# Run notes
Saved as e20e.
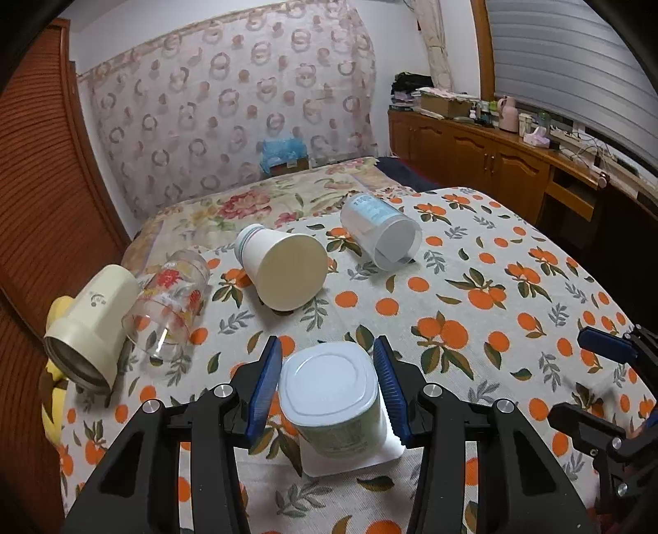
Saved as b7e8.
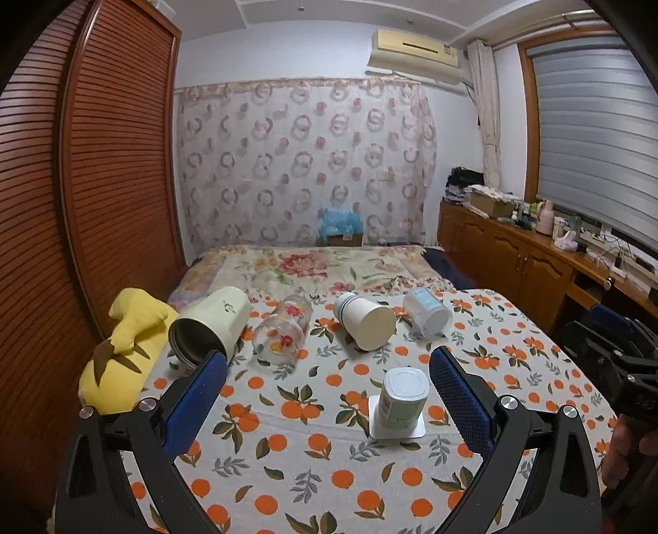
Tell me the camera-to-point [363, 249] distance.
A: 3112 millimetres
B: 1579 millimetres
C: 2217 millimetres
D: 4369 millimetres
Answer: B: 1579 millimetres
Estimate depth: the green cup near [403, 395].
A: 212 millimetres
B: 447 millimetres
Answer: A: 212 millimetres
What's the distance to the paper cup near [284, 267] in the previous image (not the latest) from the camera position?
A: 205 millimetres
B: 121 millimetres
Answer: A: 205 millimetres
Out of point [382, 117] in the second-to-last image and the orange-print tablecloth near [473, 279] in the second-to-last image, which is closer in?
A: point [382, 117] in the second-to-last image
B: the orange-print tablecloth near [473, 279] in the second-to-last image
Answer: B: the orange-print tablecloth near [473, 279] in the second-to-last image
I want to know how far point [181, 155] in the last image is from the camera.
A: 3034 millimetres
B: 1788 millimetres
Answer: B: 1788 millimetres
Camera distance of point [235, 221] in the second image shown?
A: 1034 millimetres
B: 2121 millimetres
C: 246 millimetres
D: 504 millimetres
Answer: B: 2121 millimetres
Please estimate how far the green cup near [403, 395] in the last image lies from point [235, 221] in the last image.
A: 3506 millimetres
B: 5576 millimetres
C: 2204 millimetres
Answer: C: 2204 millimetres
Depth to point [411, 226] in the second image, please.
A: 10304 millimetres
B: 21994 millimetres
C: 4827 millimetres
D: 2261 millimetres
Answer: D: 2261 millimetres
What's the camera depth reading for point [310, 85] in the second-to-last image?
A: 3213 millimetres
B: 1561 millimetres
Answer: B: 1561 millimetres
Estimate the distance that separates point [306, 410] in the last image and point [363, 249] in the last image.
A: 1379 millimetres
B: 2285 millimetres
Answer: A: 1379 millimetres
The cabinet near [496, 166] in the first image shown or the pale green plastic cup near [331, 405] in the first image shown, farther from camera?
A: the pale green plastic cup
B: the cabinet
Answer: B: the cabinet
